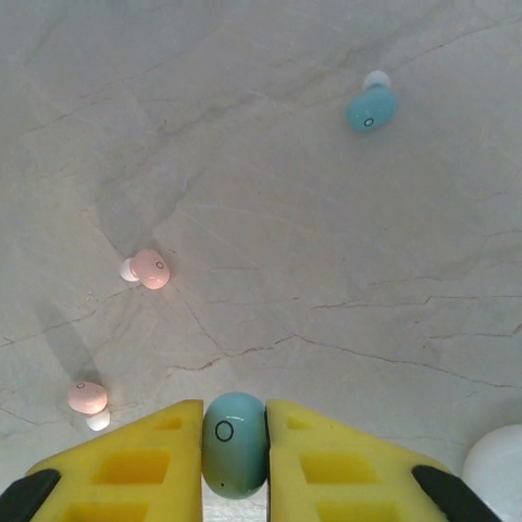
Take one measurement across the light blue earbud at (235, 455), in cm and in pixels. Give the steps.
Physical span ≈ 2.0 cm
Edges: (235, 392), (235, 498)
Span in the image = 498 - 392 = 106 px
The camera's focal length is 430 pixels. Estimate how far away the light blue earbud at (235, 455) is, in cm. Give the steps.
Distance from the camera = focal length · physical span / span in the image = 430 · 2.0 / 106 = 8.1 cm
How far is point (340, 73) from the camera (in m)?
0.204
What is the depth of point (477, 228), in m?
0.181
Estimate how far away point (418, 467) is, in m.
0.063
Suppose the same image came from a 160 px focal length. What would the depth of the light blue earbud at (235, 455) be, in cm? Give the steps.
Distance from the camera = focal length · physical span / span in the image = 160 · 2.0 / 106 = 3.0 cm
